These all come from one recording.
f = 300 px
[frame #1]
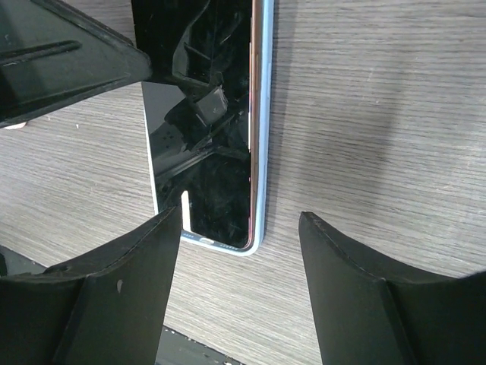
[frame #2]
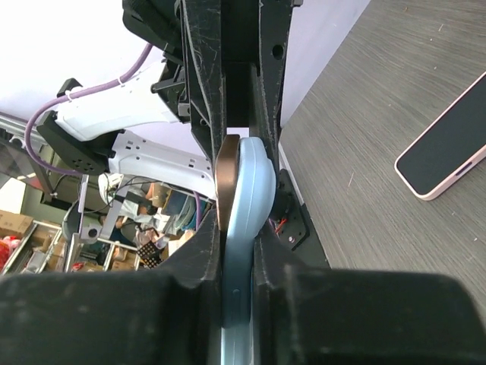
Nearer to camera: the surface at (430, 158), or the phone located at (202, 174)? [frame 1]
The surface at (430, 158), I think.
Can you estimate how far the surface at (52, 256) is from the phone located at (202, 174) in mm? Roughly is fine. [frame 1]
It's about 245 millimetres.
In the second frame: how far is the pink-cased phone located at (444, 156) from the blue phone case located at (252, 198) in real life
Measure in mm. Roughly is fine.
Just about 310 millimetres.
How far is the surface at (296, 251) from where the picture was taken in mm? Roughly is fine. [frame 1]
188 millimetres or so.
